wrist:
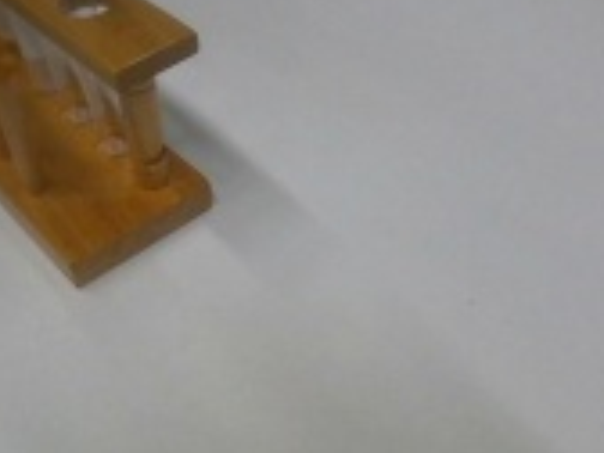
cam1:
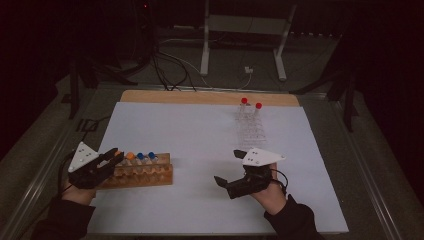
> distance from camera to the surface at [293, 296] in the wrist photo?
Roughly 29.6 cm.
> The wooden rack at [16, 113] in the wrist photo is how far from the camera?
Roughly 28.3 cm.
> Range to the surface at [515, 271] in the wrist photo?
Roughly 30.7 cm.
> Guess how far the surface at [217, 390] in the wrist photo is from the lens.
Roughly 26.7 cm.
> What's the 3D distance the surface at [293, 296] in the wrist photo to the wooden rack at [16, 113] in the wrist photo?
Roughly 12.4 cm.
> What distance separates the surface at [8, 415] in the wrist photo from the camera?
Roughly 25.8 cm.
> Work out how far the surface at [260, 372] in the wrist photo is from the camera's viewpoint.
Roughly 27.3 cm.
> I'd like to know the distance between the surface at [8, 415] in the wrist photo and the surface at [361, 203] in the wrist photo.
Roughly 16.1 cm.
